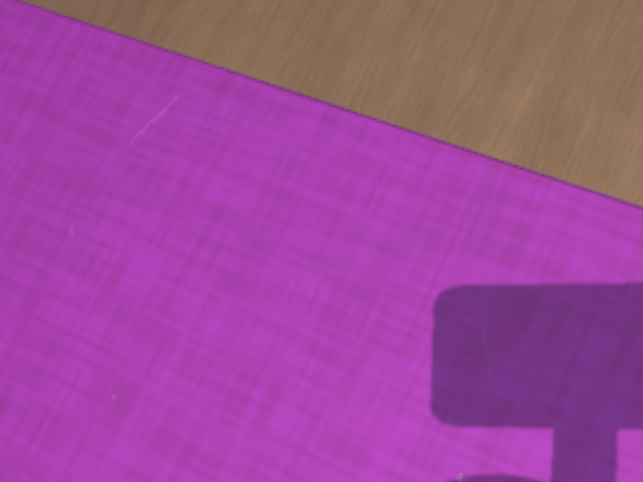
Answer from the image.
In terms of distance from the camera, does the spot at pixel (166, 320) exceed the spot at pixel (219, 43)? nope
In terms of distance from the camera, does the spot at pixel (429, 293) exceed the spot at pixel (45, 259)? nope
Where along the depth axis is the spot at pixel (402, 168), counting from the camera (inches)? No need to be exact. Just the number. 10
Find the distance between the spot at pixel (195, 264) and the camera. In inches, please. No need to be exact. Just the number. 11
